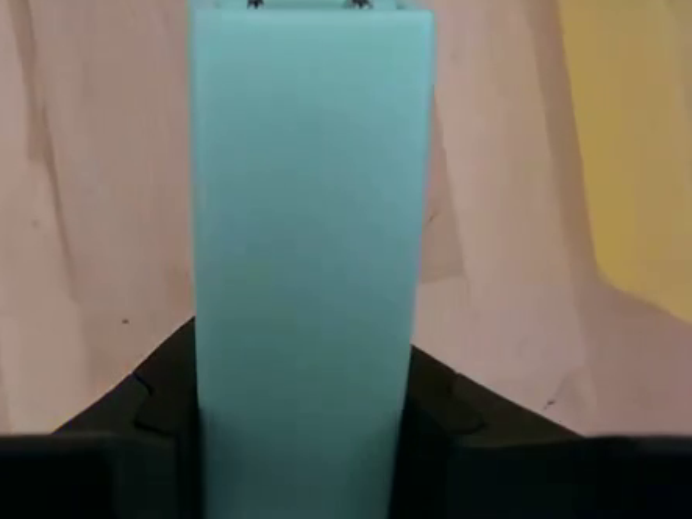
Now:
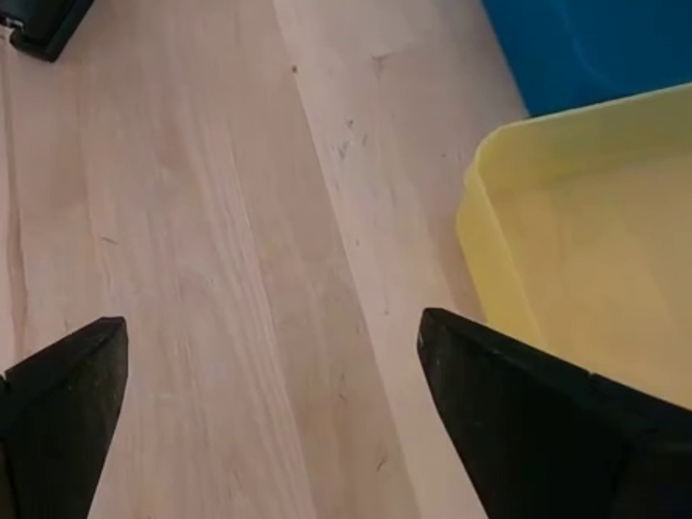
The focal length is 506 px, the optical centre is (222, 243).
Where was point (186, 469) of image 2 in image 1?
hidden
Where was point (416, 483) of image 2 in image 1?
[462, 241]
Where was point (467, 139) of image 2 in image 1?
out of view
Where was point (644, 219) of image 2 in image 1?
out of view
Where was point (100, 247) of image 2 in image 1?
out of view
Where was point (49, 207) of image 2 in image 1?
out of view
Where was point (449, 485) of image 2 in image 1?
[495, 243]
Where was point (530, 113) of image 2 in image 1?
out of view
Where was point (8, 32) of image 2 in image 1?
out of view
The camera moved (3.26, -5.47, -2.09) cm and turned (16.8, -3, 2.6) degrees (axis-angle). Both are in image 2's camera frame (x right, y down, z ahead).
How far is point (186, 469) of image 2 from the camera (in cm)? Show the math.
Match in image 1: hidden, so can't triangulate
Depth ≈ 26.0 cm
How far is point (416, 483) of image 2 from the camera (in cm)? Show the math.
Match in image 1: (462, 241)
Lens distortion: small
Without the rotation = (462, 241) rotated by (-16.8, 3, -2.6) degrees = (509, 383)
Disparity in y = 383 - 483 = -100 px
Pixels from centre = 383 - 243 = 140 px
Depth = (focal length × move down - pixels from centre × move ahead) / disparity = (506 × (-5.47) - 140 × (-2.09)) / (-100) = (-2767.82 - (-292.6)) / (-100) = -2475.22 / (-100) = 24.8 cm
